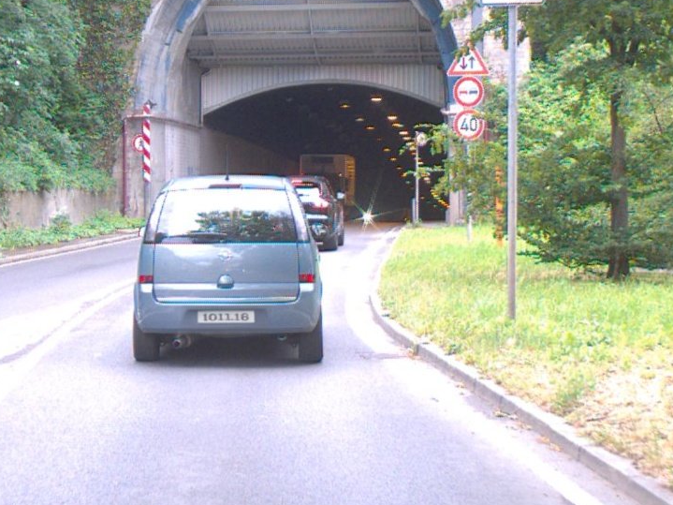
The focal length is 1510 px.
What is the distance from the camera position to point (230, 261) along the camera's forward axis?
40.4ft

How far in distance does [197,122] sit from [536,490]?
5121 cm

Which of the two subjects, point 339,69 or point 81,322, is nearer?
point 81,322

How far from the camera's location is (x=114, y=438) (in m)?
9.34

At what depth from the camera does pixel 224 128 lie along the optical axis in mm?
66178

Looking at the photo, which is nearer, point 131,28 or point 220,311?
point 220,311

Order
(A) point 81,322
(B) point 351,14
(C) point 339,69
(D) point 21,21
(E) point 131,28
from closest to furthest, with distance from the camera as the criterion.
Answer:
(A) point 81,322 → (D) point 21,21 → (E) point 131,28 → (B) point 351,14 → (C) point 339,69

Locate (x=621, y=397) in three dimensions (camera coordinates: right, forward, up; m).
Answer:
(1.81, 9.87, -0.88)

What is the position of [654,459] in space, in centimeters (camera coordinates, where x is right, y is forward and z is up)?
(165, 807, -102)

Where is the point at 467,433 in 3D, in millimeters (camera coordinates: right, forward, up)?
(818, 9706, -1084)

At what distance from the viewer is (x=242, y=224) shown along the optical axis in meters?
12.6

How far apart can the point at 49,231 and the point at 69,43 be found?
9.65m

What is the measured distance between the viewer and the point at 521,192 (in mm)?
20768

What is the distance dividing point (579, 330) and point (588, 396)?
11.6 feet

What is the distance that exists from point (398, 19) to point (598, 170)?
3544 cm

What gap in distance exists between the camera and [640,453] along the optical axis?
27.5ft

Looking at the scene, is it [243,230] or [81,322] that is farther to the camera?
[81,322]

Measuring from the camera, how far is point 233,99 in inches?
2357

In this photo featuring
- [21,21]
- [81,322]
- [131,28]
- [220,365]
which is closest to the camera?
[220,365]

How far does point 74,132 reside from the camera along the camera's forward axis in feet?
163

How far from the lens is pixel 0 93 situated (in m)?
35.4

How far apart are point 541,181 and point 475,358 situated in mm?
7930

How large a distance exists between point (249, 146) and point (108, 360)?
2388 inches
